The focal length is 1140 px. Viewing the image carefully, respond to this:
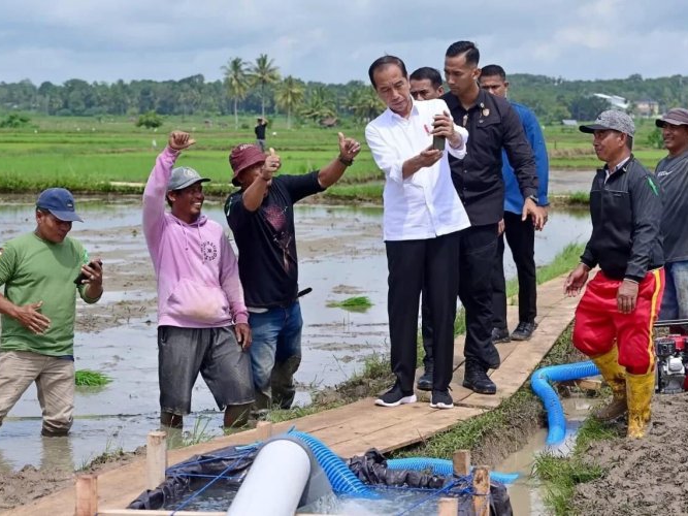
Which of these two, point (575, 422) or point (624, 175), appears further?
point (575, 422)

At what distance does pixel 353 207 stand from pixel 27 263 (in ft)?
66.7

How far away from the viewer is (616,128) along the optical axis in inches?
233

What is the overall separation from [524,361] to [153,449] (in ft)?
12.9

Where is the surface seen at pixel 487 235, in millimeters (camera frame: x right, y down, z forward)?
(853, -132, 6761)

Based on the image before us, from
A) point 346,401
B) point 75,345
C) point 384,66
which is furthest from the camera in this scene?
point 75,345

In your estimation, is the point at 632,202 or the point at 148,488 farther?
the point at 632,202

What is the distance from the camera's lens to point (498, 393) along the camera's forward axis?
676 centimetres

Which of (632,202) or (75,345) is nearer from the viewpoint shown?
(632,202)

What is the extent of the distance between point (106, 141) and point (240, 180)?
46.9 metres

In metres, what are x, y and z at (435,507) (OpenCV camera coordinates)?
(0.35, 0.94, 4.30)

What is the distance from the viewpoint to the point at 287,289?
679 centimetres

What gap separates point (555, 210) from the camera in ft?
83.9

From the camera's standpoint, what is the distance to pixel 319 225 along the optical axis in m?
22.3

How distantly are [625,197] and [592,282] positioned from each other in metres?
0.52

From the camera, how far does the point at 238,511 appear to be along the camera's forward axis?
11.5 ft

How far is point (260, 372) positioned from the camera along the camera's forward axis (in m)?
6.90

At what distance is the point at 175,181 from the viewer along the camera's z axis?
6426mm

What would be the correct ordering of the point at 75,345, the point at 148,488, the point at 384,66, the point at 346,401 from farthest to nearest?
the point at 75,345, the point at 346,401, the point at 384,66, the point at 148,488

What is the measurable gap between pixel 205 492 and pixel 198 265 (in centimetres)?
225

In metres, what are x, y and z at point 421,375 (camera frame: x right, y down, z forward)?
(0.50, 0.75, 7.28)

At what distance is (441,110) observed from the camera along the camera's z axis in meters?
6.18

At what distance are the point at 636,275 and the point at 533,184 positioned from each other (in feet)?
4.81
